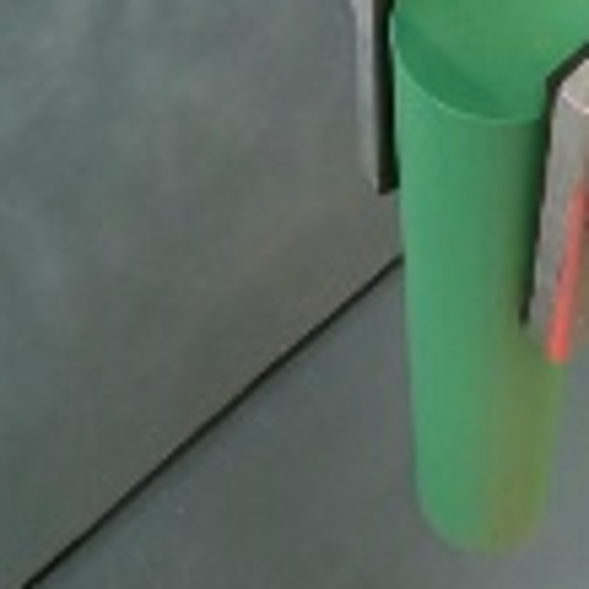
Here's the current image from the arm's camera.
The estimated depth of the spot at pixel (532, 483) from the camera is 182 mm.
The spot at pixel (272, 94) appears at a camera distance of 473 mm.
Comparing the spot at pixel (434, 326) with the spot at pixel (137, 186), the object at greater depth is the spot at pixel (137, 186).
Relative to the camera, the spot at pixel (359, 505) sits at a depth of 430 mm.
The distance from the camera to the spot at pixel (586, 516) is 406 mm.
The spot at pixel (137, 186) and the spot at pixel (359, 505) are 165 mm apart.
